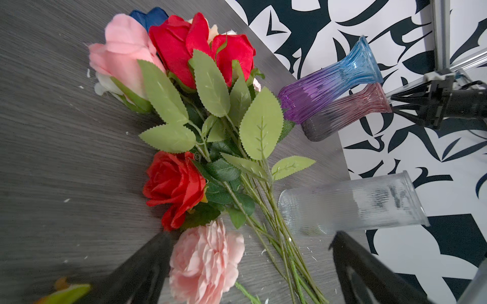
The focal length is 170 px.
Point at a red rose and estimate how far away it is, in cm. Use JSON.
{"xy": [175, 185], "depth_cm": 15.3}
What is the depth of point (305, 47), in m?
0.60
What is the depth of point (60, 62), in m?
0.16
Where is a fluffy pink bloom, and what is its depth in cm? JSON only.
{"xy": [114, 57], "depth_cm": 11.6}
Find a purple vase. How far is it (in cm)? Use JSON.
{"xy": [310, 93], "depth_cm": 41.3}
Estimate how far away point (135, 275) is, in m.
0.07
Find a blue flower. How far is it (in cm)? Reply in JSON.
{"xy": [151, 19], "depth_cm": 15.5}
